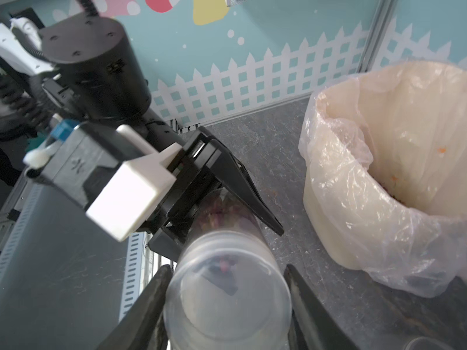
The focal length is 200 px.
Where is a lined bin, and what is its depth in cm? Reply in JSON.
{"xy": [408, 151], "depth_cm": 34.6}
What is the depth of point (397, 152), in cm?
35.9
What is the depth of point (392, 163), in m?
0.377
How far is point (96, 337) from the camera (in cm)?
38.6
